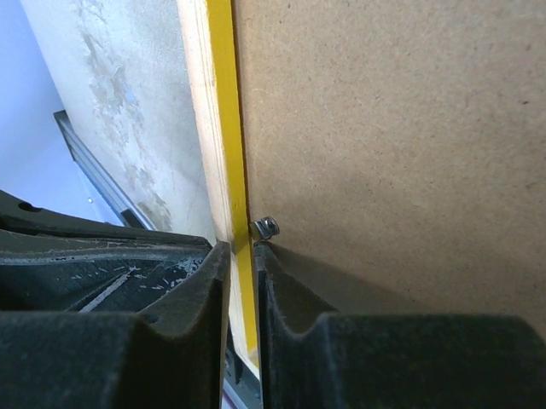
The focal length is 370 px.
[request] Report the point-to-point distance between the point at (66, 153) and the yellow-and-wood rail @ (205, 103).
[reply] It's about 48.1 cm.
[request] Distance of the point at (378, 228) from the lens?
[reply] The camera is 10.3 cm from the point at (378, 228).
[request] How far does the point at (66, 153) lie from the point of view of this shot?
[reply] Estimated at 51.2 cm.
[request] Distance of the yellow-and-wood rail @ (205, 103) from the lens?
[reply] It's roughly 12.0 cm from the lens.
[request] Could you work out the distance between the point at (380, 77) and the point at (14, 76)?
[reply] Around 47.6 cm.
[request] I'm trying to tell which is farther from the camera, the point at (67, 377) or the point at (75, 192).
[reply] The point at (75, 192), I'd say.
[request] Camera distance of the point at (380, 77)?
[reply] About 8.0 cm.
